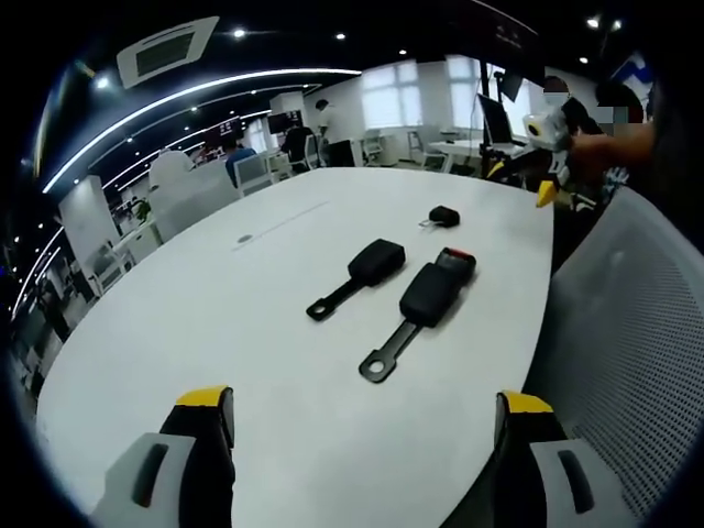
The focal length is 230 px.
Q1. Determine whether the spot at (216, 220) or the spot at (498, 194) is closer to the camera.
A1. Pretty sure it's the spot at (498, 194).

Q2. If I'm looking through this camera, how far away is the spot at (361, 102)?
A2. Roughly 3914 mm from the viewpoint.

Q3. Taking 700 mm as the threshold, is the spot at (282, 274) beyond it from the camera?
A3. No.

